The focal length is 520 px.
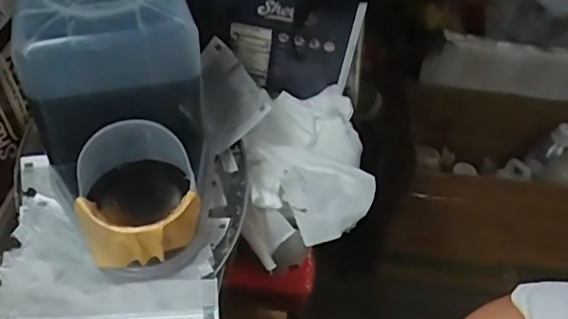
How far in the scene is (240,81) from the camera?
0.552m

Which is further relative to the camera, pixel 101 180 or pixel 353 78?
pixel 353 78

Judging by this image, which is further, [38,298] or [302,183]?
[302,183]

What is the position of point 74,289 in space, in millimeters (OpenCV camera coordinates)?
(-157, 97, 392)

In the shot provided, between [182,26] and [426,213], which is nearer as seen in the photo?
[182,26]

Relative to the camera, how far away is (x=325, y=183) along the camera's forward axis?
52.3cm

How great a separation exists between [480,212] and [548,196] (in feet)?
0.443

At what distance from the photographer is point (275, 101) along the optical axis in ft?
1.999

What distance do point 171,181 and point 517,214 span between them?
86.6 centimetres

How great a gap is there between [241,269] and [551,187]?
669mm

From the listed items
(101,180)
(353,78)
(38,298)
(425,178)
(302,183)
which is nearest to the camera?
(38,298)

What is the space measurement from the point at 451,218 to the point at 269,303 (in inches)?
20.04

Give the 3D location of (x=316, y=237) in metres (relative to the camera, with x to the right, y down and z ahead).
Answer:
(0.031, 0.075, 0.501)

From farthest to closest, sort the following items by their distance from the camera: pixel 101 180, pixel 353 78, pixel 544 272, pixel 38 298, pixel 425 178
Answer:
pixel 544 272 > pixel 425 178 > pixel 353 78 > pixel 101 180 > pixel 38 298

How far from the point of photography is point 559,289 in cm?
35.4

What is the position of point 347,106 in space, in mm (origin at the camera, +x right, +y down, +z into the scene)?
(73, -61, 601)

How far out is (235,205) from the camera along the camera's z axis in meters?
0.473

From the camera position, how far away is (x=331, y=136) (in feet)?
1.858

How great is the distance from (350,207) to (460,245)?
0.722 m

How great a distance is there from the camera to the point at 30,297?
39.3 centimetres

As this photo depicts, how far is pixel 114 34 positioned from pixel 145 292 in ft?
0.628

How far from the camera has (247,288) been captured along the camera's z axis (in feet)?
2.425

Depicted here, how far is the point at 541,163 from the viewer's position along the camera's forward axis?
1.303 m
